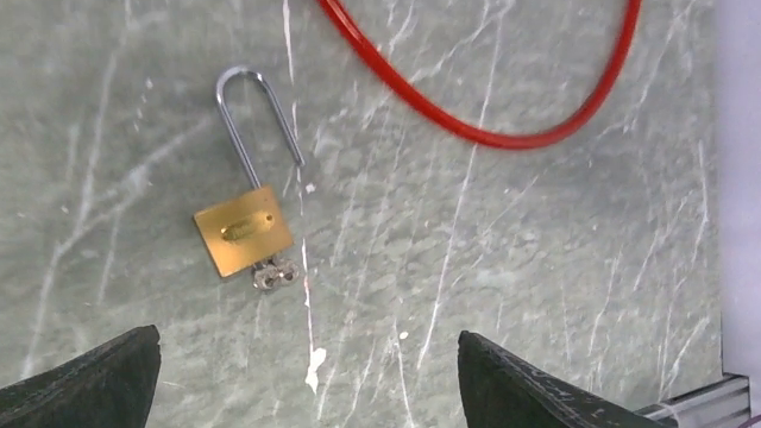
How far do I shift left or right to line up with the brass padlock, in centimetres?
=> 5.1 centimetres to the left
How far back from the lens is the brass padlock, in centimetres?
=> roughly 33.9 centimetres
